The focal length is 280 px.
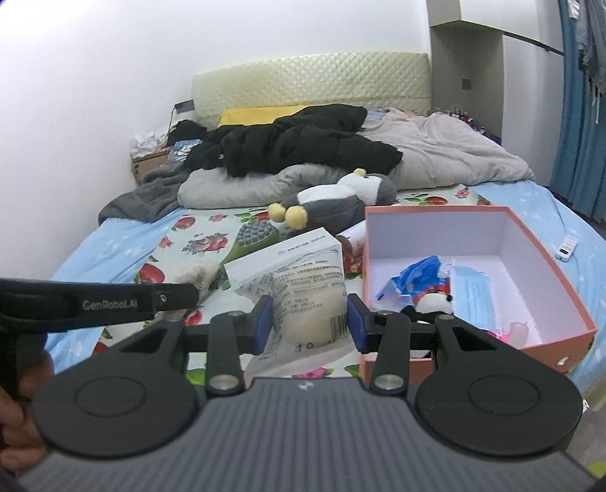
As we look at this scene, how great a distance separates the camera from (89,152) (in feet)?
4.30

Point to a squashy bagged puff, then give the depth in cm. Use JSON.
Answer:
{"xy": [303, 295], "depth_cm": 15.2}

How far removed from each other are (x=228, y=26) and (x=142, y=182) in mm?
1494

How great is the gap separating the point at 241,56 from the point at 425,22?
4.878ft

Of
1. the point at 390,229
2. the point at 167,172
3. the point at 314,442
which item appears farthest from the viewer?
the point at 167,172

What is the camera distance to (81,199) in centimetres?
128.0

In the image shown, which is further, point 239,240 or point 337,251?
point 239,240

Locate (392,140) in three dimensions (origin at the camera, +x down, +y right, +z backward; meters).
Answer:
(-0.373, 0.332, -1.020)

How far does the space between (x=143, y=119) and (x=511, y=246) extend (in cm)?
230.6

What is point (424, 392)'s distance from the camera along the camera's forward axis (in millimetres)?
55

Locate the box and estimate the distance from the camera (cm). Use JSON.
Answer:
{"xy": [545, 261], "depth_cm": 32.5}

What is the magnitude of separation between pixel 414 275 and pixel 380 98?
1.84m

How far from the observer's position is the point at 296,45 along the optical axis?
69.73 inches

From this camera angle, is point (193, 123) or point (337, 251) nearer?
point (337, 251)

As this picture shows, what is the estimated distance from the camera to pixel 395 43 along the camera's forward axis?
1727 mm

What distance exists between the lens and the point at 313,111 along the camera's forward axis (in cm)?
110.7

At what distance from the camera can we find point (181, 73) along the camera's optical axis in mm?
1839

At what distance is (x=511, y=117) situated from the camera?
1.51 metres

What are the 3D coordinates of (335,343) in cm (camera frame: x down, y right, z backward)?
(6.1, 1.6, -15.0)
